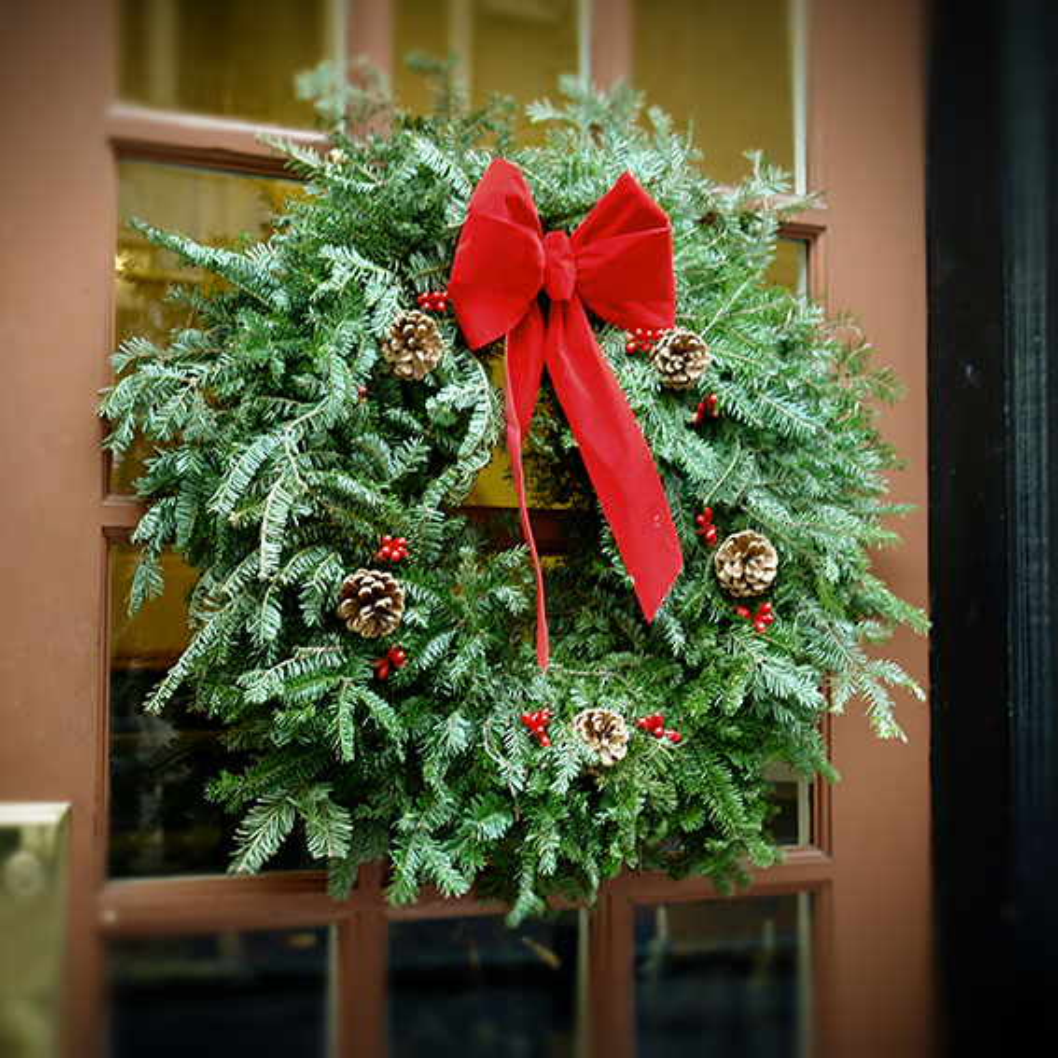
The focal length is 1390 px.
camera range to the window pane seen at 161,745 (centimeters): 109
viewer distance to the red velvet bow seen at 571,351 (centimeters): 102
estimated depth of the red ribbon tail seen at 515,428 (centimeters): 99
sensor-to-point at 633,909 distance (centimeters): 118
